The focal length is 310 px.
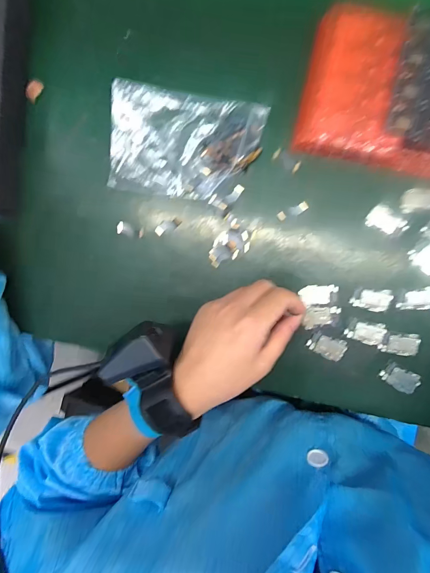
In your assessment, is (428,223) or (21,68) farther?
(21,68)

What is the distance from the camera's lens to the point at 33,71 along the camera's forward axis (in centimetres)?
34.8

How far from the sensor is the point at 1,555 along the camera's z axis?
249 mm

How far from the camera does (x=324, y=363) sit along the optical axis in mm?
320

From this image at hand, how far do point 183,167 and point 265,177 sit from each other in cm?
8.4

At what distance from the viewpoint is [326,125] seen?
0.28 metres

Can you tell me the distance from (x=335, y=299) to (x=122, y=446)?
0.847 feet

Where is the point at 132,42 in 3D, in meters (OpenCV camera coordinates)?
(-0.106, -0.320, 0.430)

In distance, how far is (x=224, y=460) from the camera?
0.979ft

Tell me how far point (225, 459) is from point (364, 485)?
0.418ft

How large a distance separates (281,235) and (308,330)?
0.341ft

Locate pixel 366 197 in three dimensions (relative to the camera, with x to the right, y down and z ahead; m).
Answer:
(0.147, -0.086, 0.297)

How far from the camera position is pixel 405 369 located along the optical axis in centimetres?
30.8

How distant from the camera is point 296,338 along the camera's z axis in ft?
1.06

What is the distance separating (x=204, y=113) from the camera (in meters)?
0.31

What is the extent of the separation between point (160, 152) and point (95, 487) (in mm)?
329

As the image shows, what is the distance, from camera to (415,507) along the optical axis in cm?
24.4

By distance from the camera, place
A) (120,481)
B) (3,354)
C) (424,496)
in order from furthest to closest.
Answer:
(3,354)
(120,481)
(424,496)

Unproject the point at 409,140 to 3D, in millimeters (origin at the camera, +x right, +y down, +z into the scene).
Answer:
(173, -129, 272)

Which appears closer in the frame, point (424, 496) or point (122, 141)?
point (424, 496)

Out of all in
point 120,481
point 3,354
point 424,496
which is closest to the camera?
point 424,496

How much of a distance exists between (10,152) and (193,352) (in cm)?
28.0
